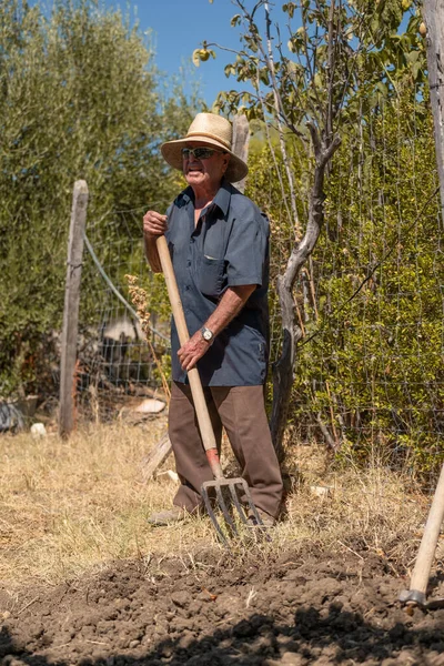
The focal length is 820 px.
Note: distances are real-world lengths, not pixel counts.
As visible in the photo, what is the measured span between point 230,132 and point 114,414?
452 cm

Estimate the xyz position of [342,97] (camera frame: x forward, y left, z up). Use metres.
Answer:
(4.82, -0.70, 1.38)

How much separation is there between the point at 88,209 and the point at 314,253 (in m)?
5.15

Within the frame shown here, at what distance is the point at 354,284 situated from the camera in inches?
212

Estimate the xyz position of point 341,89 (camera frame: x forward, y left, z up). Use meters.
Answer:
(5.21, -0.75, 1.54)

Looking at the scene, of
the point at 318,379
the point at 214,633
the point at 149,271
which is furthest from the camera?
the point at 149,271

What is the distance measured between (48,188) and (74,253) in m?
2.35

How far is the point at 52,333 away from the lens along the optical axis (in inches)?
397

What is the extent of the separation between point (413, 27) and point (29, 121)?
5.74m

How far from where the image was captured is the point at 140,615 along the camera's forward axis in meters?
3.38

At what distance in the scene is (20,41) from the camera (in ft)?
34.4

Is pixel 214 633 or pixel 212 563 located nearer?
pixel 214 633

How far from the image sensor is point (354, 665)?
2797 mm

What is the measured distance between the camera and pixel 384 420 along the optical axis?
17.0 ft

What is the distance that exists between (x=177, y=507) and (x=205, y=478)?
256 mm

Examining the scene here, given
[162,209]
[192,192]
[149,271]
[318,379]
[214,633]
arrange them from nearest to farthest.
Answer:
1. [214,633]
2. [192,192]
3. [318,379]
4. [149,271]
5. [162,209]

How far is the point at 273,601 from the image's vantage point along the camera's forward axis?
3363 millimetres

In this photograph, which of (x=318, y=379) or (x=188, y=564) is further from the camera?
(x=318, y=379)

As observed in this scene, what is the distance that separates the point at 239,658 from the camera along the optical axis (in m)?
2.95

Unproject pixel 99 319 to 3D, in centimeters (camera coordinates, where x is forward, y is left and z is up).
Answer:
(1001, 149, 17)

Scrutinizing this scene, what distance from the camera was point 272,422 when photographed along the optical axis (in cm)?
512

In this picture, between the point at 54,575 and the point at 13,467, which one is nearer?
the point at 54,575

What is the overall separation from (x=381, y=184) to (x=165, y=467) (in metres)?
2.61
